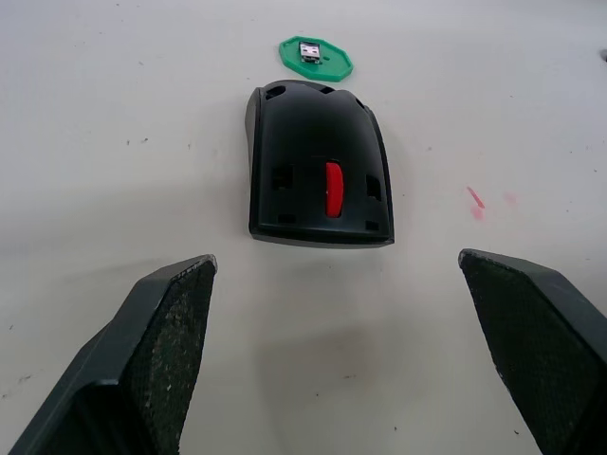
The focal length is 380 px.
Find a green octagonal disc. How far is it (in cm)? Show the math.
Location: (336, 66)
Edge pixels: (280, 54), (352, 64)
Apparent size = √((352 − 280)² + (64 − 54)²) = 73 px
True size ≈ 4.5 cm
Distance = focal length × true size ÷ apparent size = 380 × 4.5 ÷ 73 = 23.4 cm
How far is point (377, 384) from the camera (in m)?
0.114
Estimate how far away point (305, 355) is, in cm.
11.4
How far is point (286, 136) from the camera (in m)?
0.140
